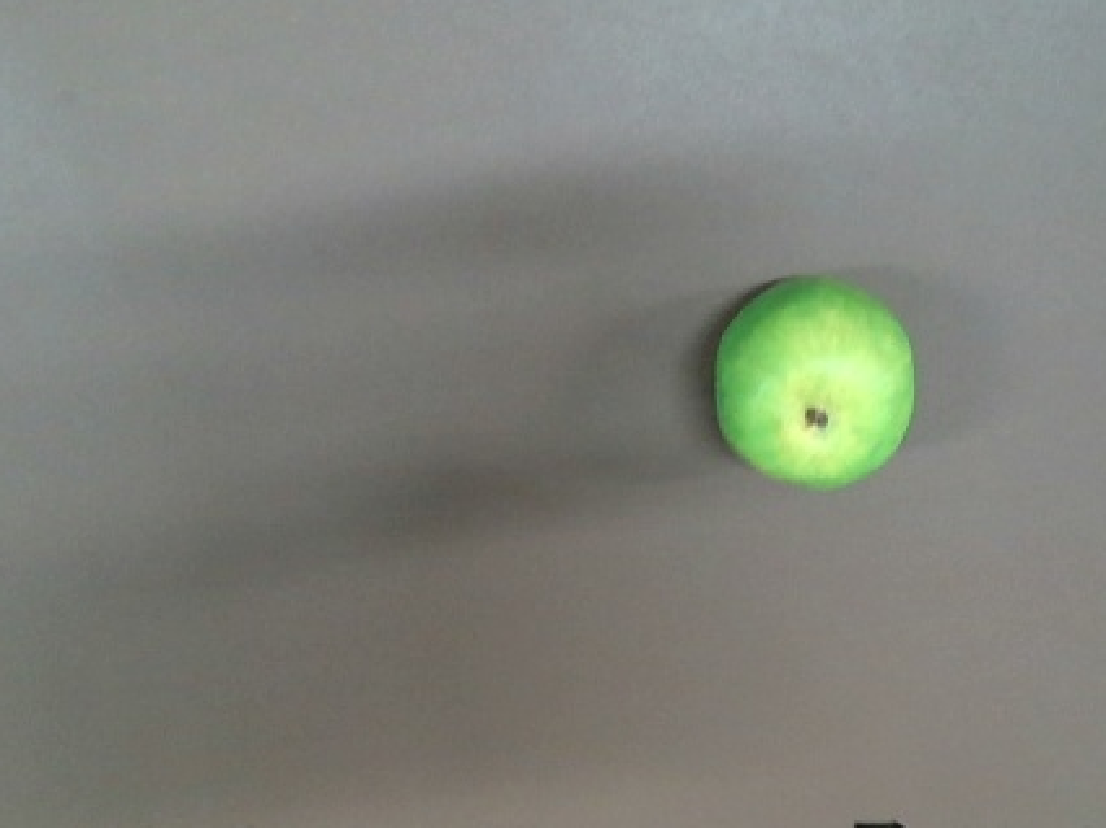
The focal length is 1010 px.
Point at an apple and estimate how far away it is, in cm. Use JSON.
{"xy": [819, 382], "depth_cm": 36.9}
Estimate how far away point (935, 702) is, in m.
0.49
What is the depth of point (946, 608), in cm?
47.1
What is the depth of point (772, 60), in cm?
38.9
